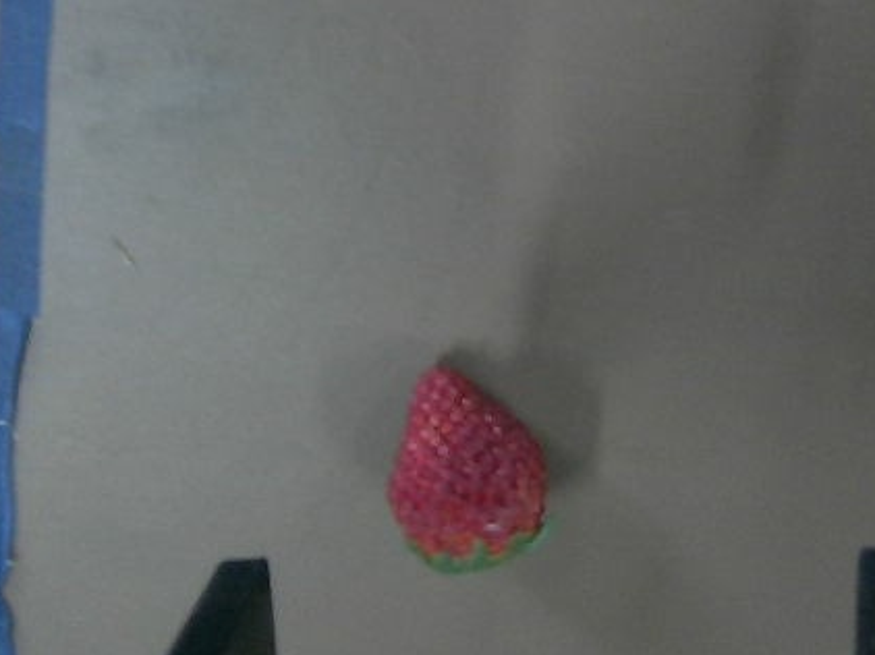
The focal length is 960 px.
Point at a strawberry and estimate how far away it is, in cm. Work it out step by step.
Pixel: (467, 488)
Endpoints: (448, 570), (493, 400)
Span in the image = sqrt((493 - 448)**2 + (570 - 400)**2) = 176 px
Actual span ~ 3.3 cm
Depth = focal length * actual span / span in the image = 960 * 3.3 / 176 = 18.0 cm
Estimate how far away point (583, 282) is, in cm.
19.0
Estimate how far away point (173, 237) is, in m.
0.191
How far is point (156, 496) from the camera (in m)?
0.210
